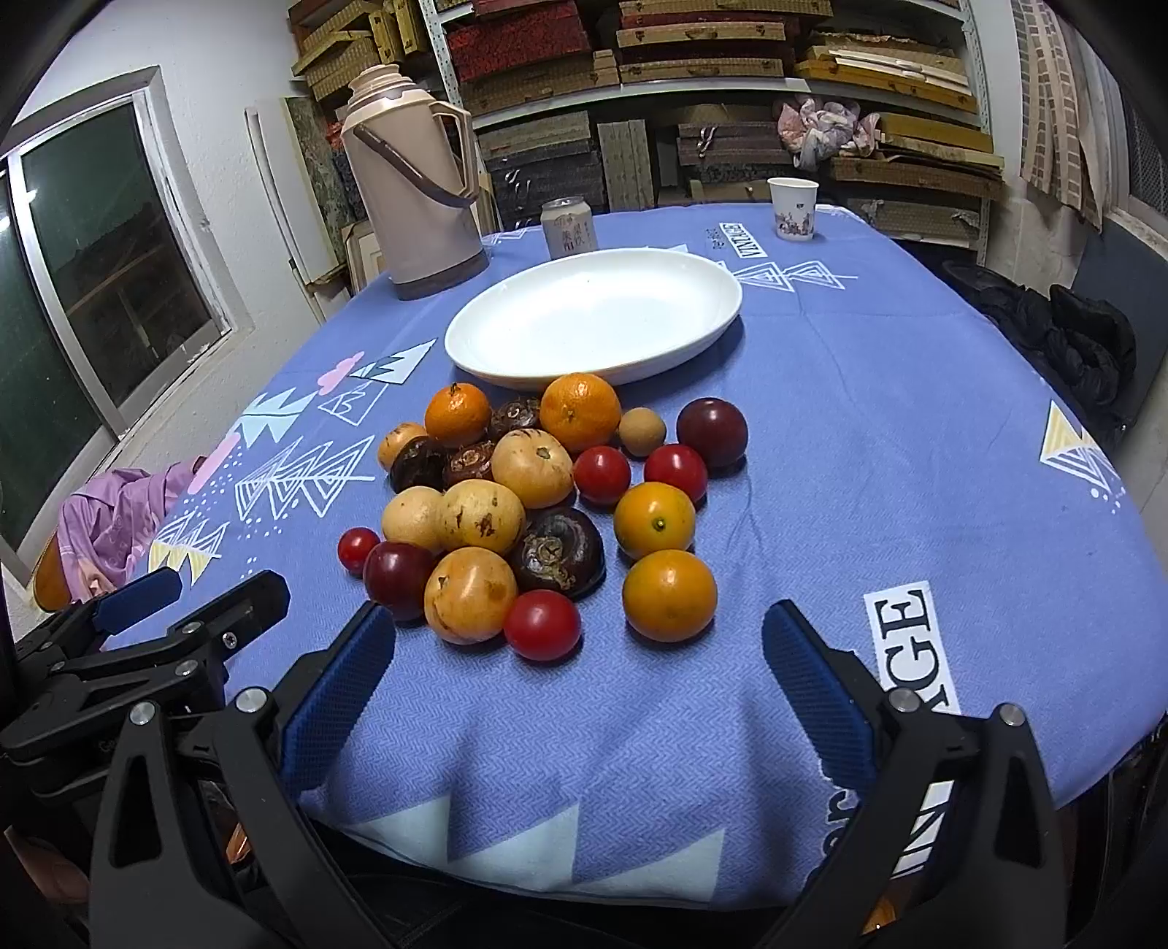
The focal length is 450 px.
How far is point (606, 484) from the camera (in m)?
0.23
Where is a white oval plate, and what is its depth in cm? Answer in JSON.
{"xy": [626, 314], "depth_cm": 38.6}
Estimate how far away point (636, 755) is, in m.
0.14
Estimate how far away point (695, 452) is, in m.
0.22
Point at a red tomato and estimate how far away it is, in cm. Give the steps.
Position in the image: (541, 627)
Endpoints: (504, 625), (579, 625)
Apparent size = 579 − 504 = 75 px
Actual size ≈ 3.0 cm
Depth = focal length × actual size / apparent size = 450 × 3.0 / 75 = 18.0 cm
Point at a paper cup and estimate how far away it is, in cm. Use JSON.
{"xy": [793, 196], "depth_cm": 45.1}
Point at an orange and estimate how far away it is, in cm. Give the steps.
Position in the image: (577, 406)
Endpoints: (550, 384), (610, 437)
Apparent size = √((610 − 550)² + (437 − 384)²) = 80 px
Actual size ≈ 4.7 cm
Depth = focal length × actual size / apparent size = 450 × 4.7 / 80 = 26.4 cm
